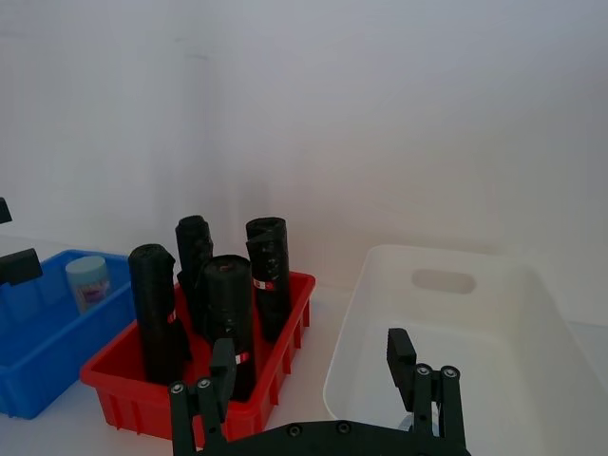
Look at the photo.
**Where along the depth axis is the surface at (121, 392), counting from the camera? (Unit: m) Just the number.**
0.328

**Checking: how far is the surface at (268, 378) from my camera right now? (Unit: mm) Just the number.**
338

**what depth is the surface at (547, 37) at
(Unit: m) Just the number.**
0.412

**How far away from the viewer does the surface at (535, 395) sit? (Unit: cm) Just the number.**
37.2

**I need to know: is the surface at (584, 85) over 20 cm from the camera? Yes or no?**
yes

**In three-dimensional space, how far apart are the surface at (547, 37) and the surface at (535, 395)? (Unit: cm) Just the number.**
38.4

